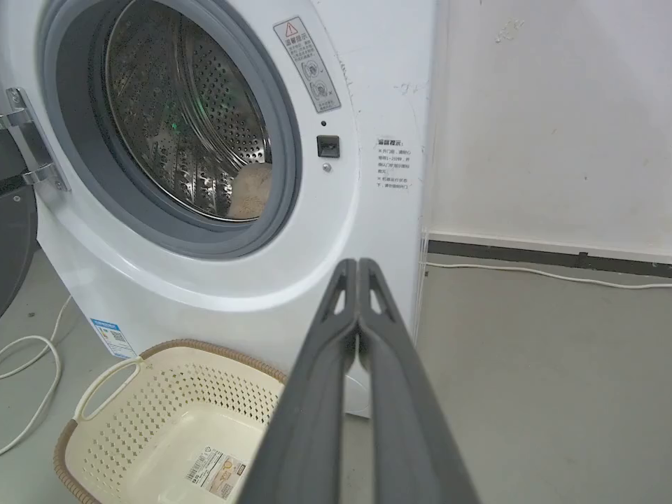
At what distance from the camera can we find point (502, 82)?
70.2 centimetres

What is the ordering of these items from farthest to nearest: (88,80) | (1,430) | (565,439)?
(1,430), (565,439), (88,80)

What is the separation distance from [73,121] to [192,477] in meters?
0.543

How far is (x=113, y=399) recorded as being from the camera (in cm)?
52.3

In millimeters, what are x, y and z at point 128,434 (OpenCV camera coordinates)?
(-328, 289, 547)

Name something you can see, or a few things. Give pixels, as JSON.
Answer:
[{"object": "grey ring", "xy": [285, 127]}]

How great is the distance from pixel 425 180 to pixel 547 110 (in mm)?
581

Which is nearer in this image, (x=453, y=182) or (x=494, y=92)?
(x=494, y=92)

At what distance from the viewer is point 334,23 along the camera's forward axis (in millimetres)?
263

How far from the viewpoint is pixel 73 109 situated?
439 mm

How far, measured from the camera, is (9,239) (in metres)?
0.454

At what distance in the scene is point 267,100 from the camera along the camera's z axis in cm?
32.9

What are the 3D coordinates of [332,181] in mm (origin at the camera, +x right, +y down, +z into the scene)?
(-4, -74, 361)

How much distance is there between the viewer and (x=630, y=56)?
60.7 cm

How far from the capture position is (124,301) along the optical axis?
58.3 cm

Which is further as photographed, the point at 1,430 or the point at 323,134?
the point at 1,430

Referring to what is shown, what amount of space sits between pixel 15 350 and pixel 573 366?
1226 mm

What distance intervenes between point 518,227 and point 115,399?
913mm
